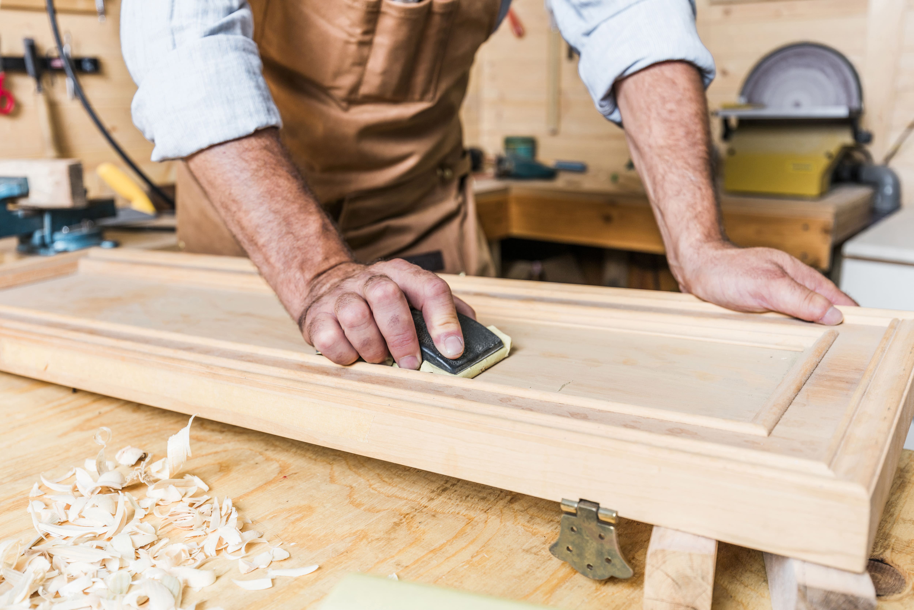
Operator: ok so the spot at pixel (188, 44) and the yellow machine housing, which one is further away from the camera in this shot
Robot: My answer is the yellow machine housing.
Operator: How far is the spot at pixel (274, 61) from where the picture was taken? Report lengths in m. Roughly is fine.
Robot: 1.5 meters from the camera.
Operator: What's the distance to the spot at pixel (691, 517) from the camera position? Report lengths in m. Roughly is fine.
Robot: The depth is 0.9 meters.
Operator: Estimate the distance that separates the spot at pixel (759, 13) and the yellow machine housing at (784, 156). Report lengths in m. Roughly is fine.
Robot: Roughly 0.5 meters.
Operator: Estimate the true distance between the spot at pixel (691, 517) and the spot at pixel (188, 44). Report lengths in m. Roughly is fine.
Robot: Approximately 0.8 meters.
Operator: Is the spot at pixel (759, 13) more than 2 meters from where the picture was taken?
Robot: Yes.
